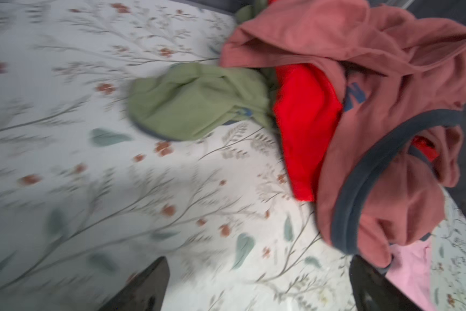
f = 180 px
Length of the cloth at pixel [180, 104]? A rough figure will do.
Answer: Approx. 156 millimeters
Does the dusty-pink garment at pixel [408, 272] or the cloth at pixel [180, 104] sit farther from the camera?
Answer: The dusty-pink garment
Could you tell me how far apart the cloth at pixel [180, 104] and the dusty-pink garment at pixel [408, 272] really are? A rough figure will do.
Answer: Approx. 347 millimeters
